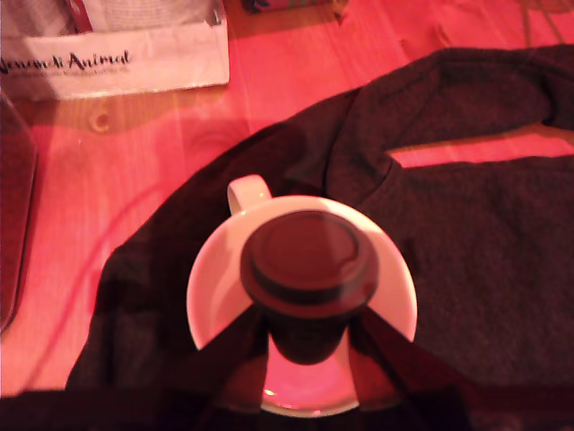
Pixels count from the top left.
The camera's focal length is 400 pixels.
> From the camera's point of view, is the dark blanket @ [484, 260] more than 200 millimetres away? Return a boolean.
True
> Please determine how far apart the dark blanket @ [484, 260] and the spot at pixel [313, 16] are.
The segment joining the dark blanket @ [484, 260] and the spot at pixel [313, 16] has a length of 243 millimetres.
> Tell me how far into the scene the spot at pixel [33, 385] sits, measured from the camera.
Measured from the camera, the spot at pixel [33, 385] is 197 millimetres away.
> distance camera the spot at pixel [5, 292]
Looking through the camera, the spot at pixel [5, 292] is about 200 millimetres away.
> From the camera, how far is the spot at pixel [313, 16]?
Relative to the camera, the spot at pixel [313, 16] sits at a depth of 347 millimetres.
